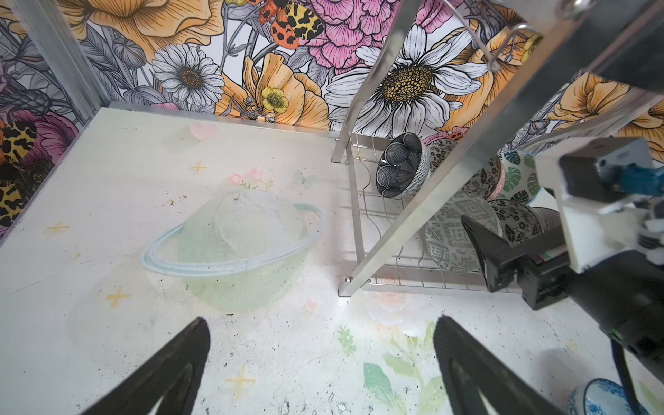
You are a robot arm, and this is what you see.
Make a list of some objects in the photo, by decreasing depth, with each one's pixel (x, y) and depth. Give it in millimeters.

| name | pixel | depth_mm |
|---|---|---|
| gray patterned plate | [484, 183] | 465 |
| black patterned bowl | [403, 168] | 450 |

